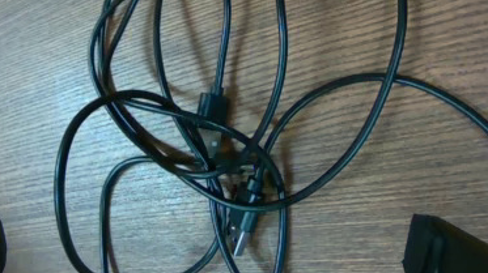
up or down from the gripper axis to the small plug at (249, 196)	down
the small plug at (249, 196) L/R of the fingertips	right
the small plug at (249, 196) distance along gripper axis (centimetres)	7
